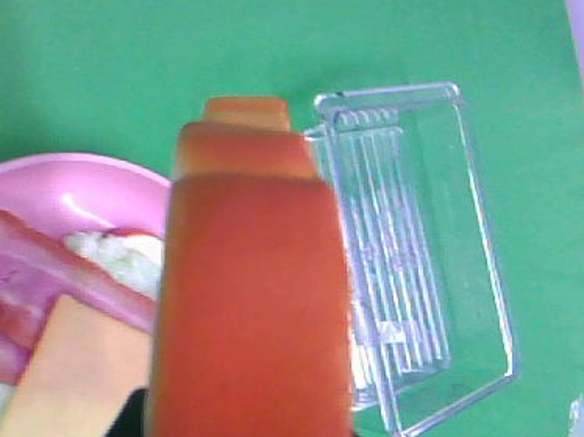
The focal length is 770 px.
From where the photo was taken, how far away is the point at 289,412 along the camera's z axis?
7.4 cm

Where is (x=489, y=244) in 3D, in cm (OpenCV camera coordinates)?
(12.7, 1.7, 51.5)

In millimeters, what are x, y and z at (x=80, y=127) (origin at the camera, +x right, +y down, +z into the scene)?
(-101, -44, 364)

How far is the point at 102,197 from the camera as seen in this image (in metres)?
0.350

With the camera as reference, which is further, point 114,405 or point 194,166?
point 114,405

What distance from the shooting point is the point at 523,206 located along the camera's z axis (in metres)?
0.638

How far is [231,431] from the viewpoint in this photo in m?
0.073

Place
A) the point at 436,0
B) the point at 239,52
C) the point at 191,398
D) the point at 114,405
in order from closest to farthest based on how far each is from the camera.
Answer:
the point at 191,398, the point at 114,405, the point at 239,52, the point at 436,0

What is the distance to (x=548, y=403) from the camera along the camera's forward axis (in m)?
0.624

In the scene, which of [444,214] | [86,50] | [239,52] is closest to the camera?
[86,50]

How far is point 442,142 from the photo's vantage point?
54.1 centimetres

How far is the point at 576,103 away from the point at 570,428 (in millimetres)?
285

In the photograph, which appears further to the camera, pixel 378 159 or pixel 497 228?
pixel 497 228

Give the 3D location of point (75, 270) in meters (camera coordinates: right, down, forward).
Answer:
(-0.092, 0.022, 0.321)

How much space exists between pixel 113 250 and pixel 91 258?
0.040 ft

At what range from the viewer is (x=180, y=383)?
2.86 inches

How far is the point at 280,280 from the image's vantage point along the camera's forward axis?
7.6 cm

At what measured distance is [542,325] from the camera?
24.92 inches

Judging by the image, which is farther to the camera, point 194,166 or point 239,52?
point 239,52

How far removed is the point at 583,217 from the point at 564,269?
2.44 inches

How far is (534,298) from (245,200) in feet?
1.932

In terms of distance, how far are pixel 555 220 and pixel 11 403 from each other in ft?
1.651
